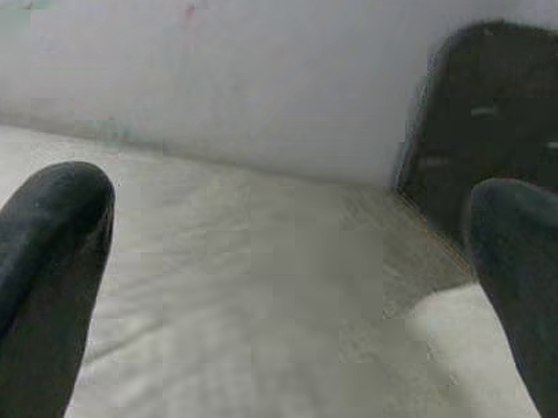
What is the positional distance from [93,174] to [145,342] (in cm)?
71.9

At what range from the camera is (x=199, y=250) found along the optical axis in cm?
104.3

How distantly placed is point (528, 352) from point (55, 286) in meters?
0.069

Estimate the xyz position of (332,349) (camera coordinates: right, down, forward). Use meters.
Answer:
(0.081, 0.213, 0.874)

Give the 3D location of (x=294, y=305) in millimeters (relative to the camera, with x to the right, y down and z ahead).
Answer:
(24, 161, 956)

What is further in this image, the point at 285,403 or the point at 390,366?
the point at 390,366

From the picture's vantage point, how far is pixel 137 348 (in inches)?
29.68

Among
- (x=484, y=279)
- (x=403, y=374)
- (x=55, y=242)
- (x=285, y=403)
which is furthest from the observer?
(x=403, y=374)

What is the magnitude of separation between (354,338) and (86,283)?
868mm

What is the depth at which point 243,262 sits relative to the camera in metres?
1.044

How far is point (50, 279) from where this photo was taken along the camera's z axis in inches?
2.78

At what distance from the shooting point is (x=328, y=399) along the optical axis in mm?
771

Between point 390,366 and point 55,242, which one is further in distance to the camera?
point 390,366

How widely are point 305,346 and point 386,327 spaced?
0.600 ft

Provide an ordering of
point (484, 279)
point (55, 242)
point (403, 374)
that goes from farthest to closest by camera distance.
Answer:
point (403, 374), point (484, 279), point (55, 242)

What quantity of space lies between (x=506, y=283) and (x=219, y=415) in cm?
64.7

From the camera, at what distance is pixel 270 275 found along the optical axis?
3.373 feet

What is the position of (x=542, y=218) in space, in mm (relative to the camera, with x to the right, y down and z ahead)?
(38, 1, 83)

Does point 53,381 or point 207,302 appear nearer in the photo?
point 53,381

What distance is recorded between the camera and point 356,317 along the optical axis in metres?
0.975

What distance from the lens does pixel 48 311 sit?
0.071 metres

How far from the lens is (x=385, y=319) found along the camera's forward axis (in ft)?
3.272

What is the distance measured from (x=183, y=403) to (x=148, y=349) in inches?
4.07
